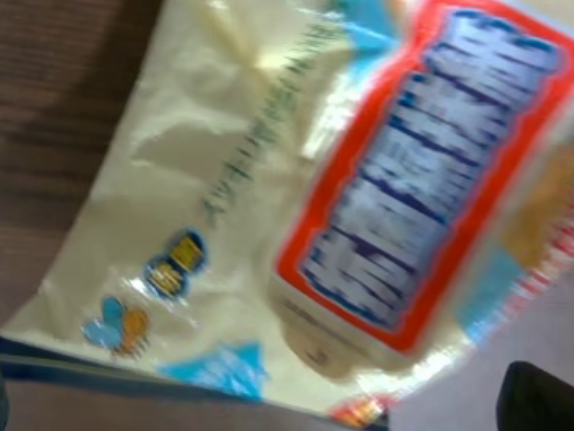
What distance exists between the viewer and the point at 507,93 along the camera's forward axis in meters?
0.120

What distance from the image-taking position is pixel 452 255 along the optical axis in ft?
0.420

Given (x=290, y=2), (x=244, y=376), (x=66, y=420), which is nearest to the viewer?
(x=290, y=2)

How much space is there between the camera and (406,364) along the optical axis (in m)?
0.130

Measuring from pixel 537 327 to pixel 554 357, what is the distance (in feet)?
0.080

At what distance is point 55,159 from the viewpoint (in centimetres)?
15.2

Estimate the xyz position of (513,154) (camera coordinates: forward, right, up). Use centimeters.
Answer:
(12.4, 5.3, 1.4)

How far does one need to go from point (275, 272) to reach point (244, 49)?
5.6 cm

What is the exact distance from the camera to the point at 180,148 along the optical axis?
128 millimetres

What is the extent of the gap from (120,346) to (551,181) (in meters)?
0.115

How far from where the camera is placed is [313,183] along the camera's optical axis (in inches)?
5.21

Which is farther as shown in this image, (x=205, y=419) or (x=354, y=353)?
(x=205, y=419)

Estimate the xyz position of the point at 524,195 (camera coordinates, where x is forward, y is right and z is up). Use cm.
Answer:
(12.5, 5.6, 0.5)

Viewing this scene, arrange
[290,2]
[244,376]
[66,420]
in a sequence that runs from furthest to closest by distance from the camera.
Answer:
[66,420] → [244,376] → [290,2]

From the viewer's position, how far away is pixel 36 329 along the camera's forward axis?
136 millimetres

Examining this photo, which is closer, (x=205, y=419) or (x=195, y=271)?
(x=195, y=271)

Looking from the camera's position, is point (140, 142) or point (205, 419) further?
point (205, 419)

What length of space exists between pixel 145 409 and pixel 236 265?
13.1 cm

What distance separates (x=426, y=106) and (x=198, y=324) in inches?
3.09

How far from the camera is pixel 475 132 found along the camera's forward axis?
4.86 inches

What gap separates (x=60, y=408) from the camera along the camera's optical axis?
0.713ft

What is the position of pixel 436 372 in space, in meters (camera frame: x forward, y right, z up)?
(0.131, 0.037, -0.039)

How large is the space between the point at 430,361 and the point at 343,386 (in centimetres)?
2.2
